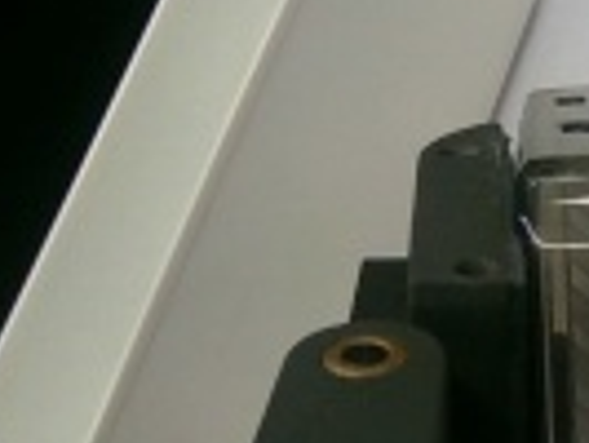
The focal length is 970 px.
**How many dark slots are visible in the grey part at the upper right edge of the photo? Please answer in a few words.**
Two dark slots.

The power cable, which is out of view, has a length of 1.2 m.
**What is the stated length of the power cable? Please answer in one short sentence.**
The stated length of the power cable is 1.2 m.

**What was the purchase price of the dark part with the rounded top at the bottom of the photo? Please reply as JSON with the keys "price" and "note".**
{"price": null, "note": "The purchase price cannot be determined from the photo."}

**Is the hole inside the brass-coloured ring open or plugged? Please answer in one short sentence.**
The hole inside the brass-coloured ring appears to be open.

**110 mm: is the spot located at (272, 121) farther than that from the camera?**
Yes.

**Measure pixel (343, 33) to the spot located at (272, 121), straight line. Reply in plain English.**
37 mm

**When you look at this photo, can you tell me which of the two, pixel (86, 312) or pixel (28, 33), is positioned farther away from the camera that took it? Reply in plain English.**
My answer is pixel (28, 33).

